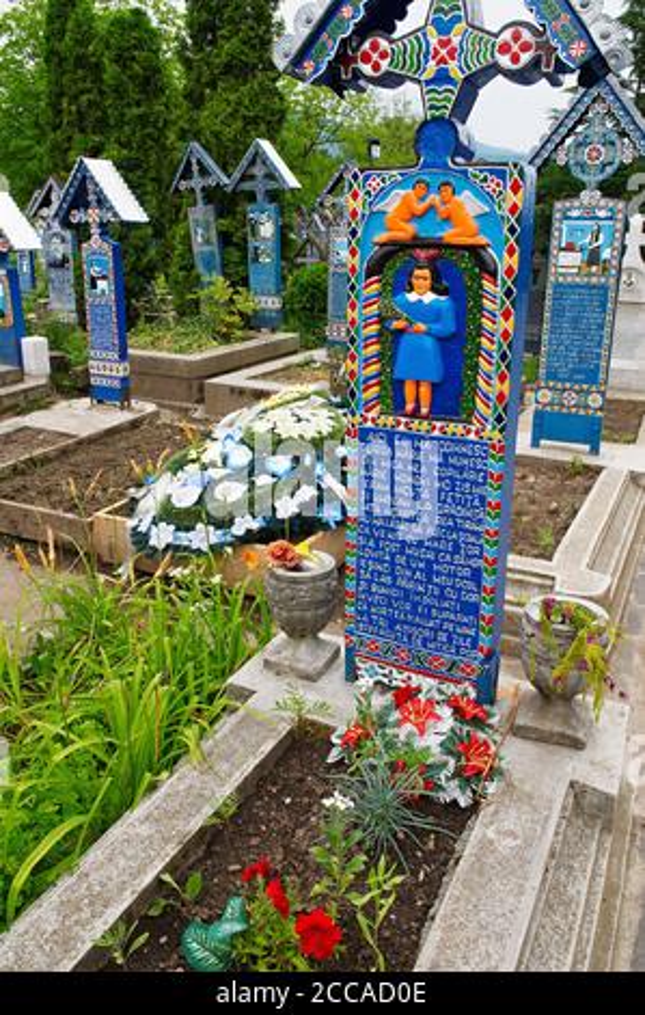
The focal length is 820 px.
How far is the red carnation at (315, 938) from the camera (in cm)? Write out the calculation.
Opposite edges: (318, 907), (318, 962)
Real span ≈ 15.7 cm
Apparent span = 962 - 907 = 55 px
Depth = focal length × real span / apparent span = 820 × 15.7 / 55 = 234.1 cm
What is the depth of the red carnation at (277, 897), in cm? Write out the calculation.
Opposite edges: (268, 880), (289, 915)
Real span ≈ 12.5 cm
Apparent span = √((289 - 268)² + (915 - 880)²) = 41 px
Depth = focal length × real span / apparent span = 820 × 12.5 / 41 = 250.0 cm
